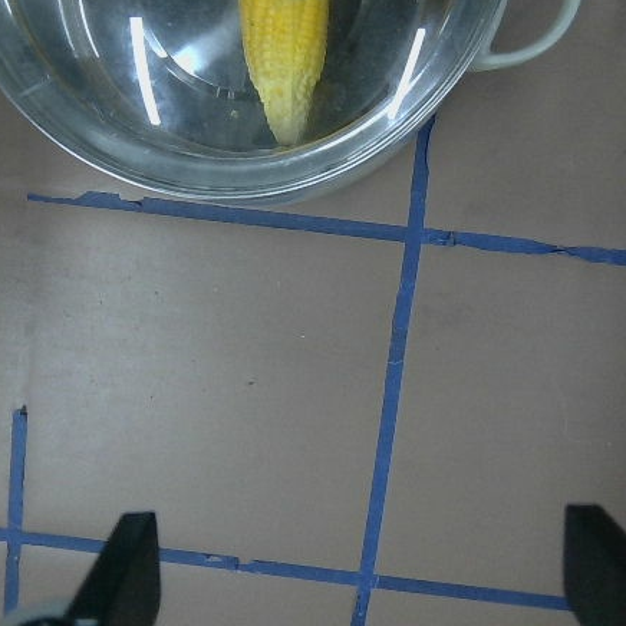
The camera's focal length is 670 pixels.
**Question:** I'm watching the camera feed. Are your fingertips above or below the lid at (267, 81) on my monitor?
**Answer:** below

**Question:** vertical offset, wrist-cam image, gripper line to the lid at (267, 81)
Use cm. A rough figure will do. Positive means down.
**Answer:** -14

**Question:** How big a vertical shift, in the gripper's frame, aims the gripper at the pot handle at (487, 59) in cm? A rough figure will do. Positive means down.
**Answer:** -14

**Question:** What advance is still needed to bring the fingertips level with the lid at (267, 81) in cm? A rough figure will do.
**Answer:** 19

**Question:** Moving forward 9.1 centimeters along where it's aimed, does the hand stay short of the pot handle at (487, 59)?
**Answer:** yes

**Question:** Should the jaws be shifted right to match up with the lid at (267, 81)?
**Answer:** no

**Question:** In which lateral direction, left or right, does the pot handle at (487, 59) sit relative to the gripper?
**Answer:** right

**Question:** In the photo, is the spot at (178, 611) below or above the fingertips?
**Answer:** below

